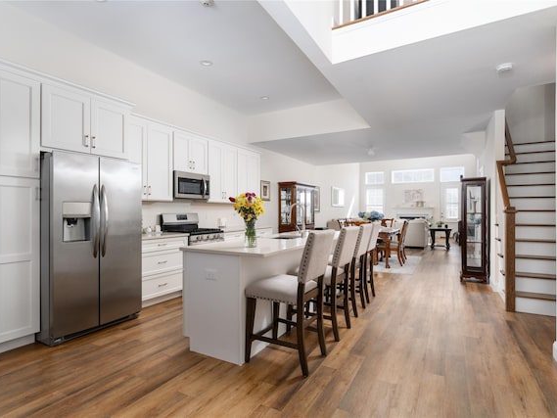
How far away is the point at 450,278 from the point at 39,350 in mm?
5337

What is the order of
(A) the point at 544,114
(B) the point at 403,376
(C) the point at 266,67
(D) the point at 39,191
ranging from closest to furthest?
(B) the point at 403,376
(D) the point at 39,191
(C) the point at 266,67
(A) the point at 544,114

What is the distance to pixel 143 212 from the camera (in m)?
4.11

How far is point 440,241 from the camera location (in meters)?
11.2

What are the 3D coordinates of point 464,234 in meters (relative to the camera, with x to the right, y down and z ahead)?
(2.92, 0.40, 5.07)

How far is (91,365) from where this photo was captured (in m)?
2.31

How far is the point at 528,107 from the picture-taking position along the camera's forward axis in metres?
5.45

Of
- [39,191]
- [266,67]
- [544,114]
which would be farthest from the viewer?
[544,114]

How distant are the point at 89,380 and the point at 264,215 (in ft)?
15.4

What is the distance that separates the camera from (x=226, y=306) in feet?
7.81

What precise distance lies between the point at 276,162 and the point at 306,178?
1745 mm

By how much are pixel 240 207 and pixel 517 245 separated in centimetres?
351

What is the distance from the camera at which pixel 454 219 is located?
12.2m

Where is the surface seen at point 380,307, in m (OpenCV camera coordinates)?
(1.16, 1.12, 3.66)

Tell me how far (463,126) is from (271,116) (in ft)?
10.6

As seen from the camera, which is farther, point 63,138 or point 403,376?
point 63,138

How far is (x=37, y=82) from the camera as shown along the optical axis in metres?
2.63

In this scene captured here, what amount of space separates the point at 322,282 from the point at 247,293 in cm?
59

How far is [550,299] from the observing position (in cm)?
339

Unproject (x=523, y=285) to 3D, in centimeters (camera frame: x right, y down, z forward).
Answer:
(279, 87, 368)

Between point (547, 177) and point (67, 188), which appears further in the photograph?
point (547, 177)

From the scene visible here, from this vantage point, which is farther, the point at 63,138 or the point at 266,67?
the point at 266,67

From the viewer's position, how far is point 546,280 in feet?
11.7
